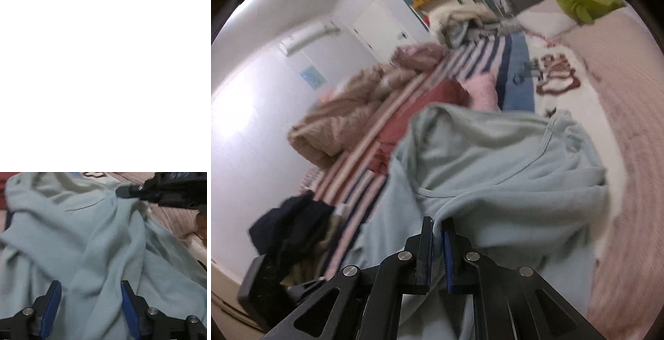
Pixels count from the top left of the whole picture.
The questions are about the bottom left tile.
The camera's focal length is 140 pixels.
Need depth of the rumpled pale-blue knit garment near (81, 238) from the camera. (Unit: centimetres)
The camera is 16.6cm from the rumpled pale-blue knit garment near (81, 238).
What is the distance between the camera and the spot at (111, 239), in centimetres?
It's 15.3cm away.
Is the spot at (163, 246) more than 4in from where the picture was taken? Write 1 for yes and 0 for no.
1
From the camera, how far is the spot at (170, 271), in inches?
Somewhere near 7.3in.
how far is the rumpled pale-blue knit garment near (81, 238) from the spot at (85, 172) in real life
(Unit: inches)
Looks like 16.2in.
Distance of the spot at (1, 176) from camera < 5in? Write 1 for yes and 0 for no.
0
